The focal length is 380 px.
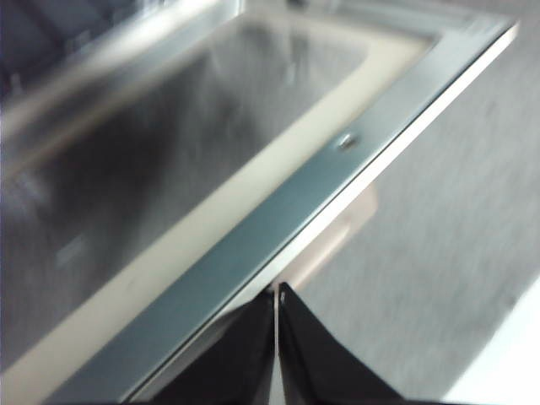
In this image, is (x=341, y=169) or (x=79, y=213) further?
(x=79, y=213)

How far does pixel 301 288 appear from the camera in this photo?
0.26 metres

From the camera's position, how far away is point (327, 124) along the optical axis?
144mm

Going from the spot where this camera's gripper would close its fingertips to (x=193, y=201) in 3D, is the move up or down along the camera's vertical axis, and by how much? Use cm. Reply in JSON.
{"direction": "up", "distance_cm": 2.8}

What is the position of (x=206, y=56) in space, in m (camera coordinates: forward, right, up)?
(0.233, -0.042, 0.089)

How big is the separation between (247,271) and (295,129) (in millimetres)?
63

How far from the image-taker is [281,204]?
0.12m

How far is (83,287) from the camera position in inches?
5.30

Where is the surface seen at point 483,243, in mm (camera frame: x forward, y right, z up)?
(304, 164, -32)

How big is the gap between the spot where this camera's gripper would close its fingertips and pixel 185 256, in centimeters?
3.2

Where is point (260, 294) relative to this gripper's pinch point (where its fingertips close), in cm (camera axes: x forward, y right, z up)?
(-2.4, -0.4, 0.1)

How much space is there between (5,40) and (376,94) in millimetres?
230

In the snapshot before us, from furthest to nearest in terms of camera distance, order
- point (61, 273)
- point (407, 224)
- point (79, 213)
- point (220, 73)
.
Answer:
point (407, 224), point (220, 73), point (79, 213), point (61, 273)

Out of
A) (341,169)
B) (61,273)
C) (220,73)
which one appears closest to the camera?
(341,169)

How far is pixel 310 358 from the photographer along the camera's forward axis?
0.252 feet

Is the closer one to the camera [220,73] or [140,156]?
[140,156]

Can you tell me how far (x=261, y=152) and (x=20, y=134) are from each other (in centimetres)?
16.5

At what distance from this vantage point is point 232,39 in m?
0.23

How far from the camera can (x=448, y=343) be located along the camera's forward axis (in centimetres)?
28.3

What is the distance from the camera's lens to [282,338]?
97 millimetres

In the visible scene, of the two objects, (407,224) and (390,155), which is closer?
(390,155)

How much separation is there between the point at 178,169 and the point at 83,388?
0.291ft

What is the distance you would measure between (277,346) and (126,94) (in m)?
0.19

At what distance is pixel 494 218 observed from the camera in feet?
1.02

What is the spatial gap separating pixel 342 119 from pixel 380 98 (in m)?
0.01

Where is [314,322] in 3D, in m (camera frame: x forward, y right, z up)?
(0.092, 0.009, -0.029)

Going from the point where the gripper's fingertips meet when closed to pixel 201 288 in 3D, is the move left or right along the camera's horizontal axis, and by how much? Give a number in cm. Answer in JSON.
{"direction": "left", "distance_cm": 2.2}
